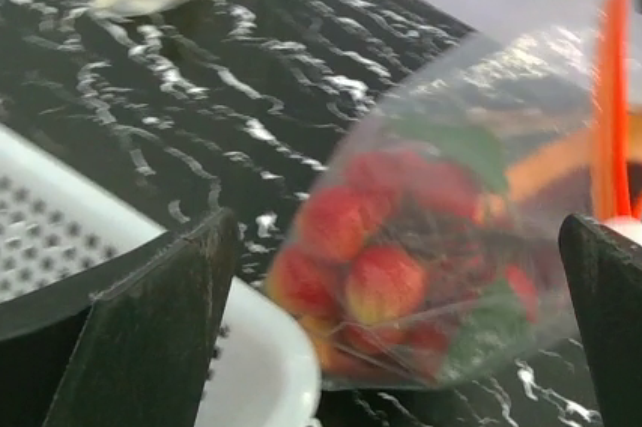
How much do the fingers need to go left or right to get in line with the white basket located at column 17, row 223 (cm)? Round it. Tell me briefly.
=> That's 18 cm left.
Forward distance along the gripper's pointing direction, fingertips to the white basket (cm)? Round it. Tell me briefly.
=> I'd say 7 cm.
